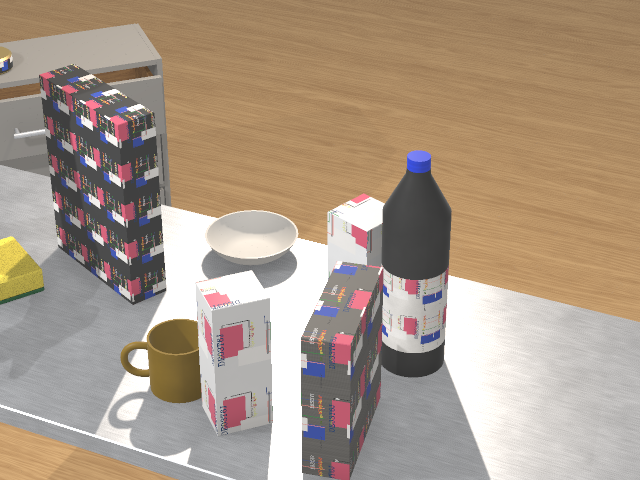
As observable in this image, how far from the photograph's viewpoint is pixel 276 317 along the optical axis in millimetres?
2067

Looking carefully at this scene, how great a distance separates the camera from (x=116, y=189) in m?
2.009

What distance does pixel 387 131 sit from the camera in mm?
4519

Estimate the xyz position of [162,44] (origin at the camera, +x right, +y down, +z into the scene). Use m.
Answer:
(-0.548, -0.681, 5.083)

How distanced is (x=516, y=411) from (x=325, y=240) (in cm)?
211.2

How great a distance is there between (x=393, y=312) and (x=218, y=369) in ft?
0.842

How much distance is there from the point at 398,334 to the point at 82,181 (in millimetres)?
516

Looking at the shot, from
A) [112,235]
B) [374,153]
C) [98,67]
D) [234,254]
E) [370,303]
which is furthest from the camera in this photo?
[374,153]

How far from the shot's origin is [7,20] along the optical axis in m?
5.267

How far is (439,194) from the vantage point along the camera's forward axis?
1.838 m

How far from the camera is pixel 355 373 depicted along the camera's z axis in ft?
5.622

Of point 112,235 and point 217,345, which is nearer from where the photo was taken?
point 217,345

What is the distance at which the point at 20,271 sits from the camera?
2102mm

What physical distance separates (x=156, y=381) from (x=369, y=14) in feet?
11.735

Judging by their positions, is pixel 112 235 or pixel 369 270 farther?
pixel 112 235

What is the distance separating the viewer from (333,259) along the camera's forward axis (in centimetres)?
195.8

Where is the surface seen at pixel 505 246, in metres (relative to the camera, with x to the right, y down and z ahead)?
(0.501, 0.018, 3.942)
